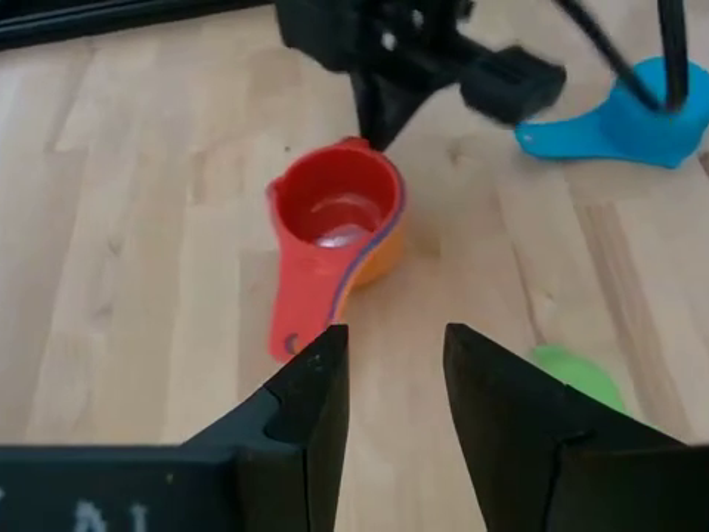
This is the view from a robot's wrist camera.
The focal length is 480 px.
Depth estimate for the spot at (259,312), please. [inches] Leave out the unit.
12.8
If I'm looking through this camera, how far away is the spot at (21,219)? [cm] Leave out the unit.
39.2
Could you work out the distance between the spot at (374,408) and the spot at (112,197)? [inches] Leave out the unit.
10.7
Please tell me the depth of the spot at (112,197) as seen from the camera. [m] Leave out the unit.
0.389
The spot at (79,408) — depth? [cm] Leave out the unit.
31.0
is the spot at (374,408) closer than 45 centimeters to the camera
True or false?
True
